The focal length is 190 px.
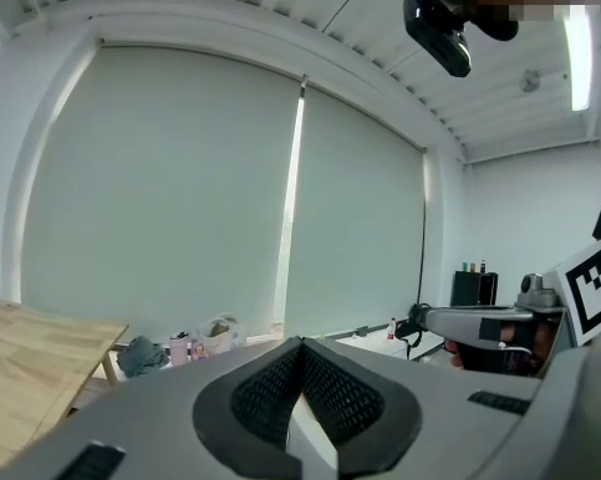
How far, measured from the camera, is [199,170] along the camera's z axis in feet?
3.311

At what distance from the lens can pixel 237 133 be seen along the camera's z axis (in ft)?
3.621

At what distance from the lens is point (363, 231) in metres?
1.534

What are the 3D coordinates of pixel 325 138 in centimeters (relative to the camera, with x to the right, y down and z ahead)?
(19.7, -80.1, 137.7)

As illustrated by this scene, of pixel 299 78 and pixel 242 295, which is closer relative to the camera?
pixel 242 295

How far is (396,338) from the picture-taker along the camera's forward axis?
1.506 metres

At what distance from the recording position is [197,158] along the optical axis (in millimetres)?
999

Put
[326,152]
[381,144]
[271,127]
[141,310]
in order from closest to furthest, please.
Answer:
1. [141,310]
2. [271,127]
3. [326,152]
4. [381,144]

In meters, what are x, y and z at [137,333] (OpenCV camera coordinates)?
(-0.959, 0.548, 0.819)

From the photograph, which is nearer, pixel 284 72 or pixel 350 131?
pixel 284 72

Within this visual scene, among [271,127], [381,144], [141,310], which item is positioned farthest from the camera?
[381,144]

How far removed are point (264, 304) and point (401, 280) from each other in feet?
4.616

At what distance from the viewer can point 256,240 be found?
1.171m

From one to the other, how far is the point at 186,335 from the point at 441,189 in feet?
8.776

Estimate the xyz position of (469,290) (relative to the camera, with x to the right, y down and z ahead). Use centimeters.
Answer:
(198.8, 57.7, 172.8)

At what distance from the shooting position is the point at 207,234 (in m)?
1.033

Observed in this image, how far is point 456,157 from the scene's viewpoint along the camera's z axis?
209.8 centimetres

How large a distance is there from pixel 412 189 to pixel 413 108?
0.866 m

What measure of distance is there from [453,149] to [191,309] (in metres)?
3.327

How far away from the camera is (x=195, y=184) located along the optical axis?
100.2 cm

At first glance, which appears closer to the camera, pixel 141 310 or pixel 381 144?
pixel 141 310

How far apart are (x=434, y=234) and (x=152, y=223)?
256.8 centimetres

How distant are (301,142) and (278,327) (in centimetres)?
134.8
